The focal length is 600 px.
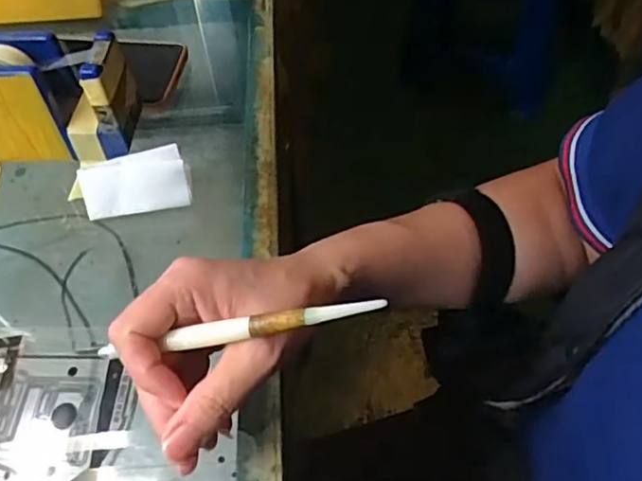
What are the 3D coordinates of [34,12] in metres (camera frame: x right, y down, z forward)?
(-0.267, -0.212, 0.529)

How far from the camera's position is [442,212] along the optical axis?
36.2 centimetres

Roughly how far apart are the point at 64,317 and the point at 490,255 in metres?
0.39

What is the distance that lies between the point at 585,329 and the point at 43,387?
27.6 centimetres

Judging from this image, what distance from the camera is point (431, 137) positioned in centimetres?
165.8

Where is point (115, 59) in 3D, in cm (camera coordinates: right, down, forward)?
(-13.4, -11.9, 37.7)

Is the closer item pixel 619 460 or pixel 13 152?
pixel 619 460

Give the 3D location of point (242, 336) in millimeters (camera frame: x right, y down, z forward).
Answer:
(-35, 42, 271)

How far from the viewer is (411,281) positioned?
1.139 ft

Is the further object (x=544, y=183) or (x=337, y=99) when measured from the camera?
(x=337, y=99)

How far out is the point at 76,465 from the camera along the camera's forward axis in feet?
0.98

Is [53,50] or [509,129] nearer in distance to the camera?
[53,50]

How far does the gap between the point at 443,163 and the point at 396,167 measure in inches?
5.39

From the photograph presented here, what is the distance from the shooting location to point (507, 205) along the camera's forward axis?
0.37 meters

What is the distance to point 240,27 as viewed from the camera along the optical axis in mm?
598

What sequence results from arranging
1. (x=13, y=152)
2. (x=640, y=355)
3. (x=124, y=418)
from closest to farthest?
(x=640, y=355) < (x=124, y=418) < (x=13, y=152)

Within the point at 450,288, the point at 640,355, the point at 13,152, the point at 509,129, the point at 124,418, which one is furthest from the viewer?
the point at 509,129

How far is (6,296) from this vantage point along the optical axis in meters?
0.56

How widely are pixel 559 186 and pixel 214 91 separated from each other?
426 millimetres

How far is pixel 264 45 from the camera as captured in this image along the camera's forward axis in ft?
1.61

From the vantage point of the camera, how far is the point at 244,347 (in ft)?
0.89

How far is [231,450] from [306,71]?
1.54 meters

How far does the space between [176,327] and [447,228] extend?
164 millimetres
